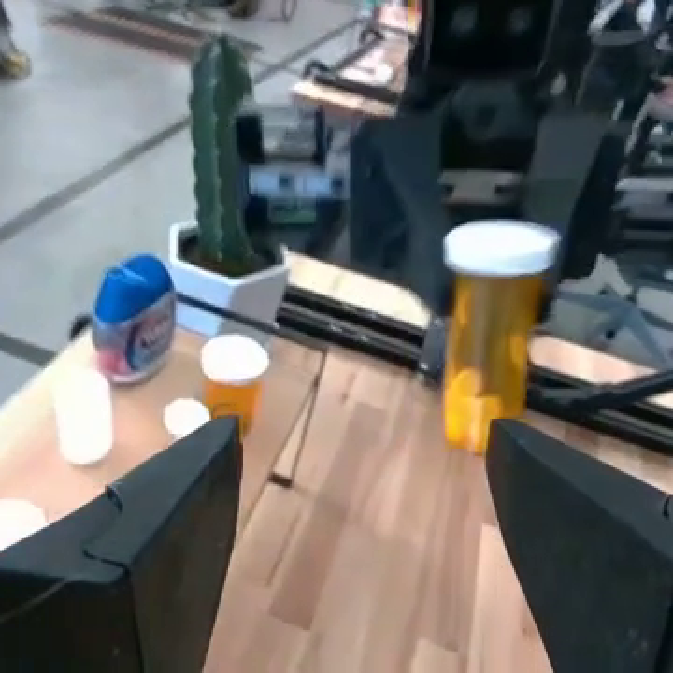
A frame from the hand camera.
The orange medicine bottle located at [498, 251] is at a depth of 6.0 in.
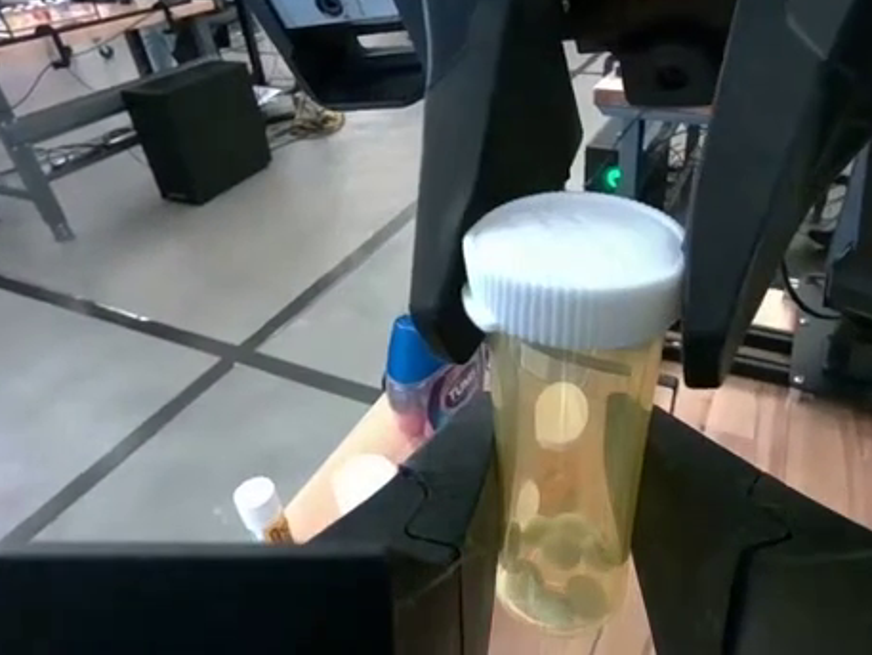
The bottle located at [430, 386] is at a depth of 14.5 in.
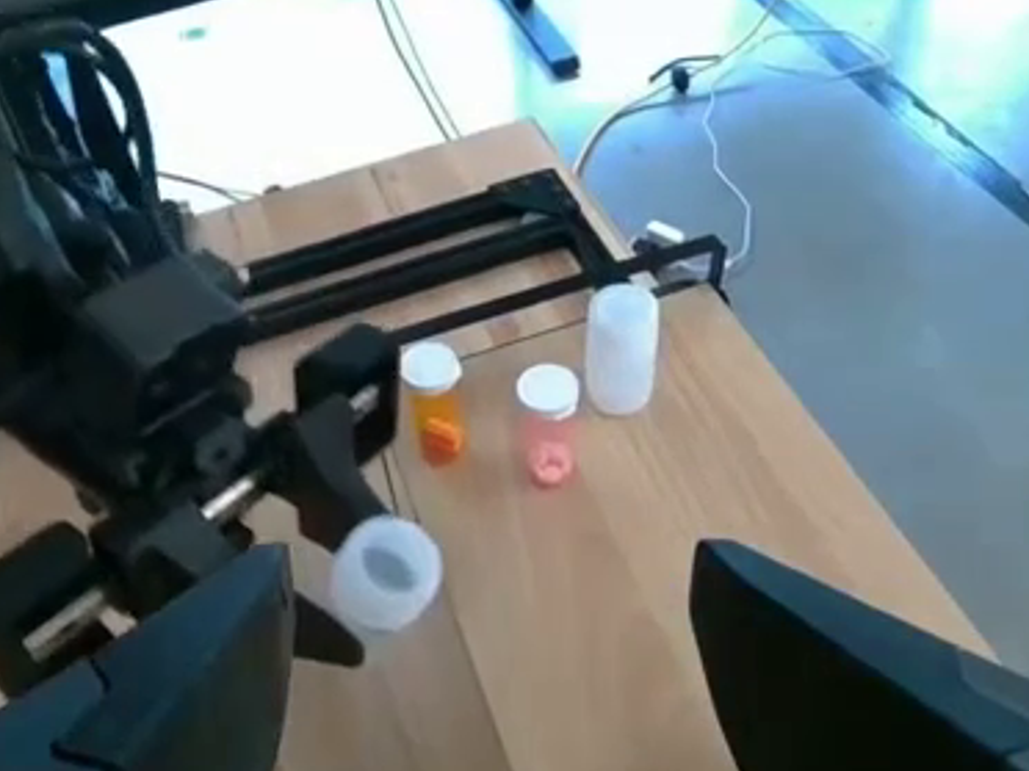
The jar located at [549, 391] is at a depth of 15.1 in.
